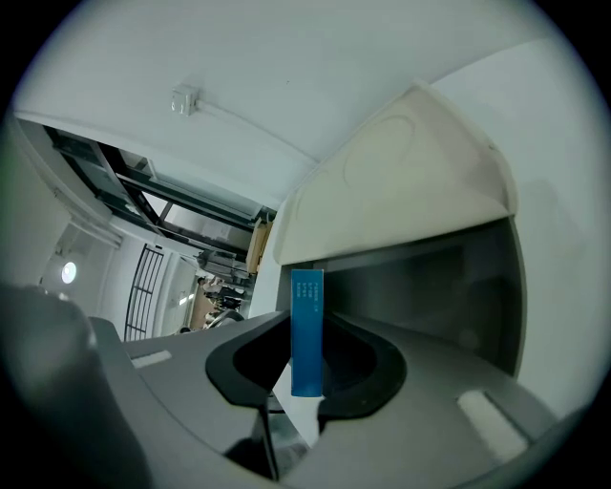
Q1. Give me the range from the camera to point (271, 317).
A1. It's about 9 centimetres away.

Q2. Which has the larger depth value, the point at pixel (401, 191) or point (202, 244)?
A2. Probably point (202, 244).

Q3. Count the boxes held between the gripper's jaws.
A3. One

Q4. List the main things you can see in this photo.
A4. A slim box held in a gripper, a cream panel above a dark grey recess, white walls, a wall fitting with a cable, and windows are in view.

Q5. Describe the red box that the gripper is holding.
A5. The box in the gripper is blue, not red, and it is slim with small printed text near its top.

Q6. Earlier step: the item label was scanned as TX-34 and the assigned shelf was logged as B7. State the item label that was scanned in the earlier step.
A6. The item label scanned earlier was TX-34.

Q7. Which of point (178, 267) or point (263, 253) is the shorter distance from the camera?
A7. Point (263, 253) is closer to the camera.

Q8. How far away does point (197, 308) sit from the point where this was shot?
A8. Around 428 centimetres.

